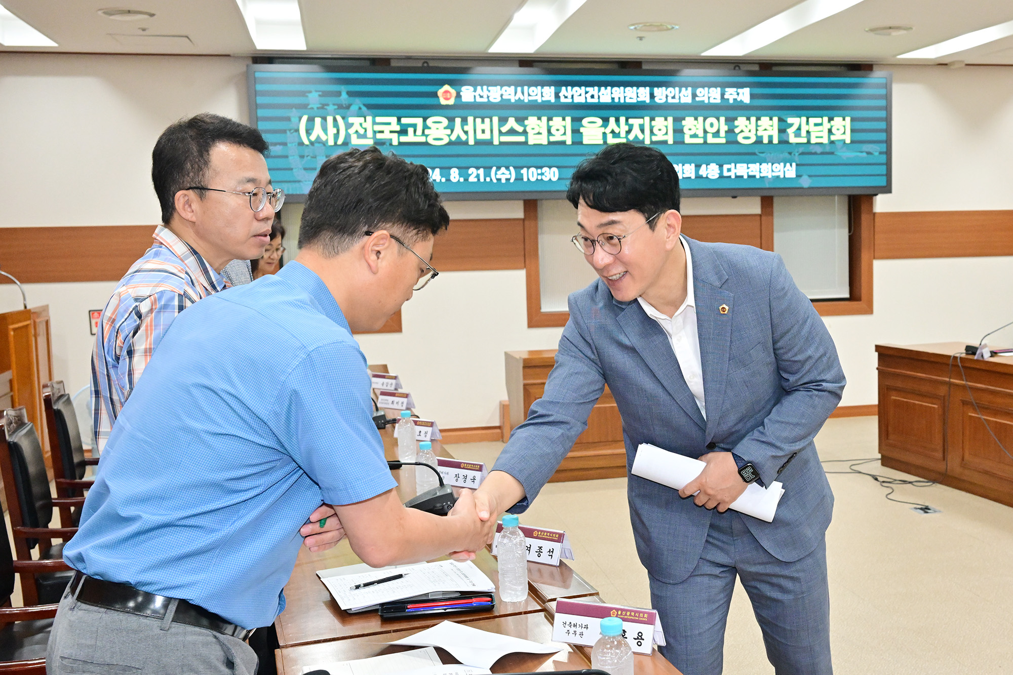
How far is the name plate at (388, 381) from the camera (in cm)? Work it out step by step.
Opposite edges: (370, 380), (401, 383)
True span ≈ 15.6 cm
Span in pixels = √((401 - 370)² + (383 - 380)²) = 31 px
Focal length ≈ 800 px
Depth = focal length · true span / span in pixels = 800 · 15.6 / 31 = 402.6 cm
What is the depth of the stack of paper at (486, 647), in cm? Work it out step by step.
Opposite edges: (391, 643), (561, 649)
True span ≈ 29.9 cm
Span in pixels = √((561 - 391)² + (649 - 643)²) = 170 px
Depth = focal length · true span / span in pixels = 800 · 29.9 / 170 = 140.7 cm
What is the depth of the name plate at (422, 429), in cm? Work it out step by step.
Opposite edges: (406, 420), (441, 438)
True span ≈ 15.2 cm
Span in pixels = √((441 - 406)² + (438 - 420)²) = 39 px
Depth = focal length · true span / span in pixels = 800 · 15.2 / 39 = 311.8 cm
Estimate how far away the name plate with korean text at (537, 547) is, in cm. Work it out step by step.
Opposite edges: (492, 543), (573, 557)
True span ≈ 19.0 cm
Span in pixels = √((573 - 492)² + (557 - 543)²) = 82 px
Depth = focal length · true span / span in pixels = 800 · 19.0 / 82 = 185.4 cm
